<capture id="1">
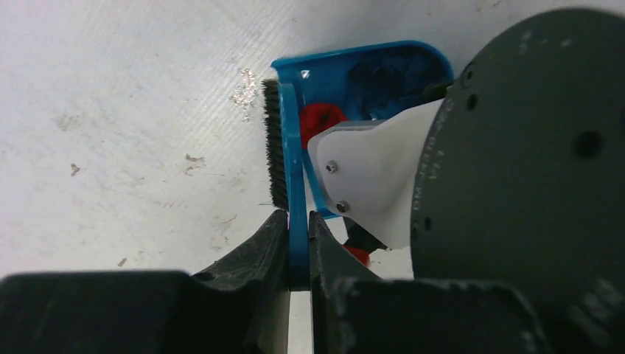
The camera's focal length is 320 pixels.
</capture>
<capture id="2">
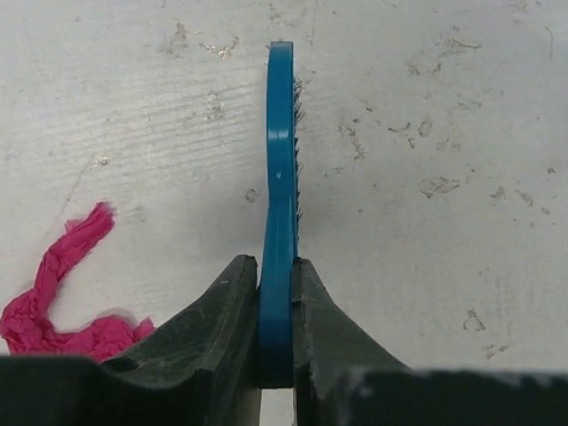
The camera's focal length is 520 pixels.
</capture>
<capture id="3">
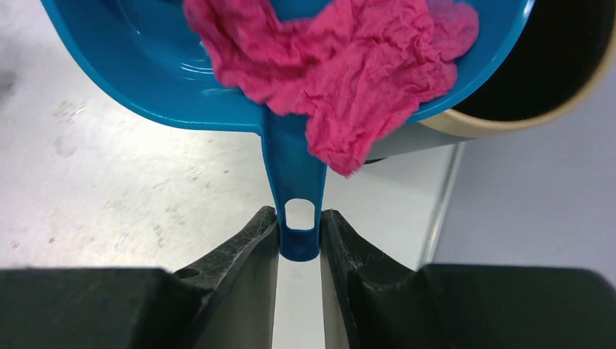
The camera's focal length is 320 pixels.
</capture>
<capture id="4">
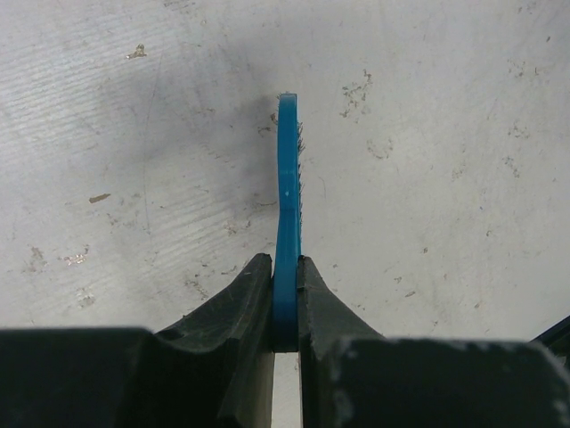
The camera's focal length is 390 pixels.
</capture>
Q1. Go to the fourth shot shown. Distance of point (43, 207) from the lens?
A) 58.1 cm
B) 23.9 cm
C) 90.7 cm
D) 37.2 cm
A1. B)

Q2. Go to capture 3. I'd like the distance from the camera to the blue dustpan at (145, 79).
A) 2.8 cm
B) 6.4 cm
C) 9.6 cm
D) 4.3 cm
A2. C)

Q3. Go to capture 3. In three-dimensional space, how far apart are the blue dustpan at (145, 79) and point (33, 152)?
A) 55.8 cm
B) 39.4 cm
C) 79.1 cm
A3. B)

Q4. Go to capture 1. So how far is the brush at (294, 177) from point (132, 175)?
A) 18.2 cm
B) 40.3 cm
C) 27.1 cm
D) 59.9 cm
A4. A)

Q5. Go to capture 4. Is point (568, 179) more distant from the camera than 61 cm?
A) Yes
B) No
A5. B)

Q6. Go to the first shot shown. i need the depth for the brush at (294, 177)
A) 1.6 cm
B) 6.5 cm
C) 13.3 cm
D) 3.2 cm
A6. C)

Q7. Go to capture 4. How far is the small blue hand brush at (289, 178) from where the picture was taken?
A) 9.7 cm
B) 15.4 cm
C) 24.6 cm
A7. B)

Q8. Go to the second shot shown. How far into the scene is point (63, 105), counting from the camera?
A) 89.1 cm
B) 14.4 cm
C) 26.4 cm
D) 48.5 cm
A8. C)

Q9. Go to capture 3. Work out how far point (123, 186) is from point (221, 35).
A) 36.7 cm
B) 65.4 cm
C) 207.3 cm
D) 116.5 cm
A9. A)

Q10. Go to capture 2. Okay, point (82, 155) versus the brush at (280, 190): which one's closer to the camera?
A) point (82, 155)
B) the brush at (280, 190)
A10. B)

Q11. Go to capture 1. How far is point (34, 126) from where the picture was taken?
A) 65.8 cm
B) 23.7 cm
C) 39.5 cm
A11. B)

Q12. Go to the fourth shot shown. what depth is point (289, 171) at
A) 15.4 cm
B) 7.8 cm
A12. A)

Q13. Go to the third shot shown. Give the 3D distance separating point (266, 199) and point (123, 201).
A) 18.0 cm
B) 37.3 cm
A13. A)

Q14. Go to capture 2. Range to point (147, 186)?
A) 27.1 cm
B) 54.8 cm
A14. A)

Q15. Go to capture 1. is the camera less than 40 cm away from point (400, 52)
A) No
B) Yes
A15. B)

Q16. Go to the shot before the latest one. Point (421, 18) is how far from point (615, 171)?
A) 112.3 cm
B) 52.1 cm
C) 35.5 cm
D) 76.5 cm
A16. C)

